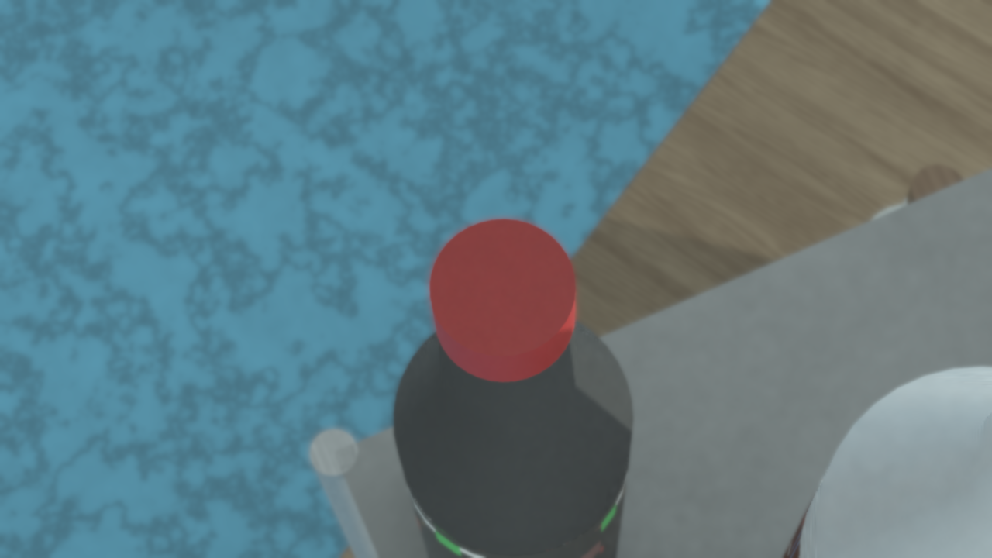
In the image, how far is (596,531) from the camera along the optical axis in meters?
0.50

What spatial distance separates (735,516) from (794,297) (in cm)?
7.7

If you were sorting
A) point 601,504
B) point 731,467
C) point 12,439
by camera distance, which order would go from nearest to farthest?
point 601,504
point 731,467
point 12,439

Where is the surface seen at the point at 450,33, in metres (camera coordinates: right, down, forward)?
(-0.056, -0.303, 2.374)

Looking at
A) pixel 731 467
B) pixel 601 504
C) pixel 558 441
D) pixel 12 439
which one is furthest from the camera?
pixel 12 439

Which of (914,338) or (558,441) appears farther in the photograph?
(914,338)

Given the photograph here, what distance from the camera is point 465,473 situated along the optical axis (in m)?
0.45

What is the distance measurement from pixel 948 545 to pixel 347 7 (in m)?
2.07

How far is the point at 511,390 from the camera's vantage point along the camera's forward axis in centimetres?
40.9

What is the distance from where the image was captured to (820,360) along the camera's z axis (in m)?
0.62

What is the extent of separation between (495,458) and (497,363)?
5.8cm

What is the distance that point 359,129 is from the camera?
233.1 centimetres

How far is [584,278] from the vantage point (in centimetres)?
129.8

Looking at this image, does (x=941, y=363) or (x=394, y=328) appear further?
(x=394, y=328)

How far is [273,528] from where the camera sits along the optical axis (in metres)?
2.16

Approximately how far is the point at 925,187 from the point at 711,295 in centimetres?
46.4

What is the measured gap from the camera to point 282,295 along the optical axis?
88.94 inches

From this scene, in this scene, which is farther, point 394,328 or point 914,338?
point 394,328

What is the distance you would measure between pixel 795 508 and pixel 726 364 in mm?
52

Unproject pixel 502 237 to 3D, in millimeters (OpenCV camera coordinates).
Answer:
(1, -9, 395)

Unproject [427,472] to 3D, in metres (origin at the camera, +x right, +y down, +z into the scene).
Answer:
(-0.017, 0.047, 0.464)

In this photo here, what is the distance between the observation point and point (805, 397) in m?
0.62

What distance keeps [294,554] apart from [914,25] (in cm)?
106.6
